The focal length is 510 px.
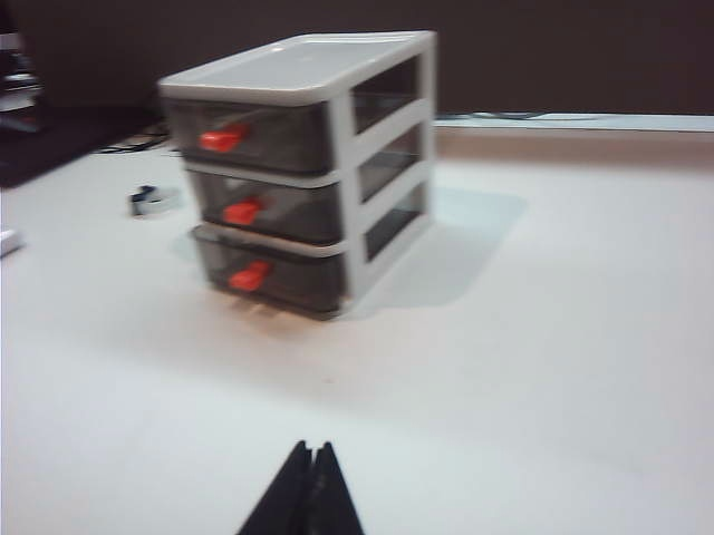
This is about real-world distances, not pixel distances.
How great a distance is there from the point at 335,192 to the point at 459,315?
0.122 meters

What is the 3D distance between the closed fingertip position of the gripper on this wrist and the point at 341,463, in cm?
17.5

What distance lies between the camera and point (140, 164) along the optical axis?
68.2 cm

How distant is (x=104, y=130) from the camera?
0.766 m

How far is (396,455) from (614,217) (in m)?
0.303

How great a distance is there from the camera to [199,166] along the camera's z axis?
0.339 meters

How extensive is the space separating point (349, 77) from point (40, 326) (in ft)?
0.974

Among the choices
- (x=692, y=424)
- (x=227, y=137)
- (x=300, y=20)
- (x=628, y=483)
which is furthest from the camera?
(x=300, y=20)

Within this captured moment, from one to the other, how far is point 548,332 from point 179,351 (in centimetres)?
24.5

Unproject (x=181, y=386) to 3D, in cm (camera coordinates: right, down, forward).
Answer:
(-11.3, 7.5, 31.6)

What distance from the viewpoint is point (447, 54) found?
0.626 meters

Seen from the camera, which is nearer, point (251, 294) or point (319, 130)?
point (319, 130)

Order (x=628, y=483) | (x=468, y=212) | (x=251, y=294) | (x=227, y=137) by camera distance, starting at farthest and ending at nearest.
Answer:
1. (x=468, y=212)
2. (x=251, y=294)
3. (x=227, y=137)
4. (x=628, y=483)

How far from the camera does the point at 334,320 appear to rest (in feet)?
1.171

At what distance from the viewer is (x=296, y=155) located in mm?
297

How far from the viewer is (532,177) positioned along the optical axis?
1.727ft

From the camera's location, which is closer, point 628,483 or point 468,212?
point 628,483

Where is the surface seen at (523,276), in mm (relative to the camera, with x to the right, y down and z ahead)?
(120, 8, 381)

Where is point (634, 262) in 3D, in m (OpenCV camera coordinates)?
(0.204, -0.002, 0.383)

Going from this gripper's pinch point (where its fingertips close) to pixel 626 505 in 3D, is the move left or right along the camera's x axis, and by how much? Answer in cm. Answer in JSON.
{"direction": "right", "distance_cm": 12.6}

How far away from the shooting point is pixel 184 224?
20.12 inches

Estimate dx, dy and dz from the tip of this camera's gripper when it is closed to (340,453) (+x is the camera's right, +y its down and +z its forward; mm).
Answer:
(-3, 60, 168)

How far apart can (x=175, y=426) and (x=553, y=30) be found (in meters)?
0.553

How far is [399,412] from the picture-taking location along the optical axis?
0.926 feet

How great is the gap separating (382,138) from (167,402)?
218 millimetres

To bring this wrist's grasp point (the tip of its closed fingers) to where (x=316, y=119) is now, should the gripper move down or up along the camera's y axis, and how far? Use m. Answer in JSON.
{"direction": "up", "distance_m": 0.118}
